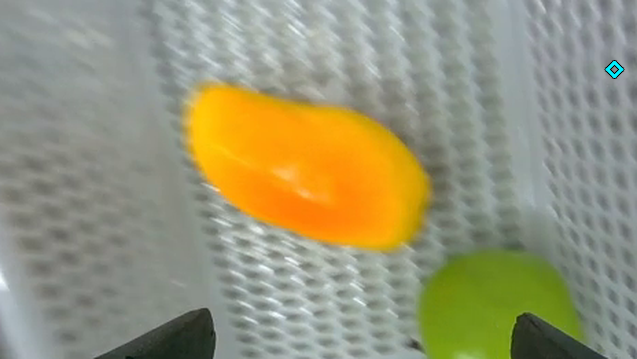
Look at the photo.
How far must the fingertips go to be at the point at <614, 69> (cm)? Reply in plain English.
That's about 12.9 cm.

